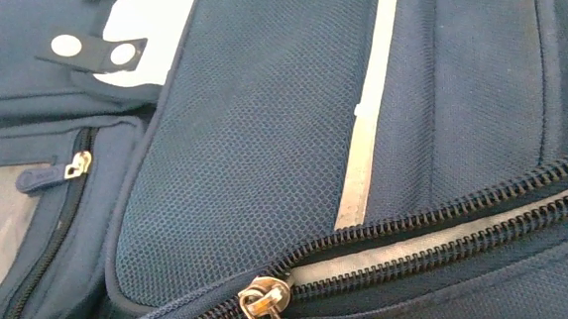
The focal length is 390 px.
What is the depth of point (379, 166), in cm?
11.7
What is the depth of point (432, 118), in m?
0.12
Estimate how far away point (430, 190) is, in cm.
11.7
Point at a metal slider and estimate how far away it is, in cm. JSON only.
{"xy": [265, 300], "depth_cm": 8.9}
